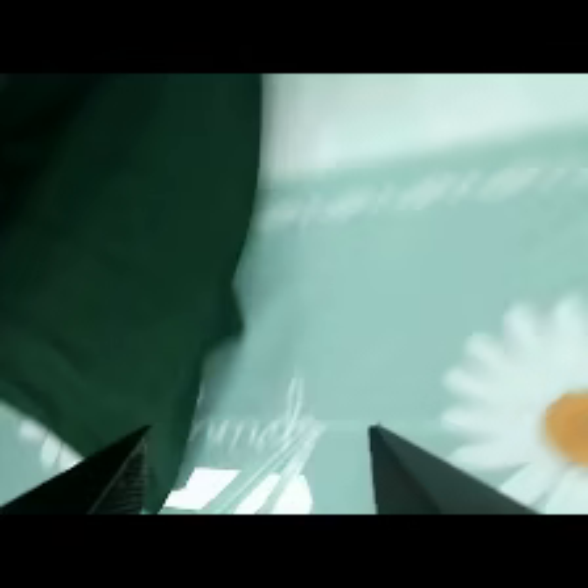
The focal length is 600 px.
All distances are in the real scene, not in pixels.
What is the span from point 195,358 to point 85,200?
11.7 cm

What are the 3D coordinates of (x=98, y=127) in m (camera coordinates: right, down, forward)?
(-0.090, -0.114, 0.345)

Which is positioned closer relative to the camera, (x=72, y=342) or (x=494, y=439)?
(x=494, y=439)

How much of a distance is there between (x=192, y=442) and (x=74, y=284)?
128 millimetres

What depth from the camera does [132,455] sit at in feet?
0.558

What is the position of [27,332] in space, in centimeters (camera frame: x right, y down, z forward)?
(-16.3, 0.4, 43.1)

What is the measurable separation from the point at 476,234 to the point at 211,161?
140 millimetres

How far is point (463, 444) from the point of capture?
0.948 feet

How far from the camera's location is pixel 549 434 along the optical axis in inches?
10.38

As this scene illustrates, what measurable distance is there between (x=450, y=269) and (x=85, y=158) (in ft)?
0.719

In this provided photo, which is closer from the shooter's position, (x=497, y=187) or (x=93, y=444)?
(x=497, y=187)

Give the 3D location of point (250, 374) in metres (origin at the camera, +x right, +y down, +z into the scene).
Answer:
(-0.003, 0.027, 0.342)

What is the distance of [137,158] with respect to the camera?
0.338 m

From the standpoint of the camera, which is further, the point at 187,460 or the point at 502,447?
the point at 187,460

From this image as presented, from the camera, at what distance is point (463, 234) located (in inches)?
10.42

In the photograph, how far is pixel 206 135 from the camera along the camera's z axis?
12.35 inches

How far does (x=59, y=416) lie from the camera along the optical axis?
0.447 meters

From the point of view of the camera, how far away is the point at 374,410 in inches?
12.13

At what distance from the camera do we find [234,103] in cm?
30.1

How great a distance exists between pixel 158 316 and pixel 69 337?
0.279 feet

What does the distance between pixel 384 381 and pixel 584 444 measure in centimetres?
9.0
